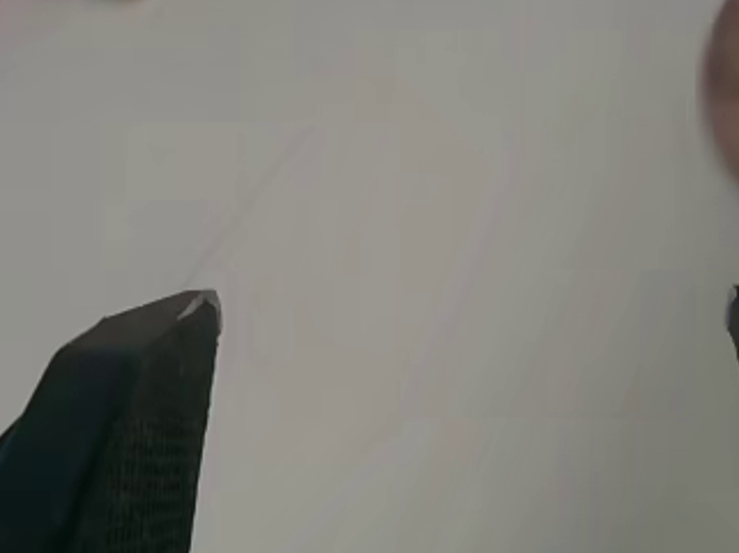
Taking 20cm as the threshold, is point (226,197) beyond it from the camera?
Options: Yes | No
Yes
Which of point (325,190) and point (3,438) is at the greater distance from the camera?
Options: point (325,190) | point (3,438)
point (325,190)
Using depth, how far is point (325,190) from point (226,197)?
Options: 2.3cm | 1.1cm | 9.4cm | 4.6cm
4.6cm
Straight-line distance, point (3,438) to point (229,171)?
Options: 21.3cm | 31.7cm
31.7cm
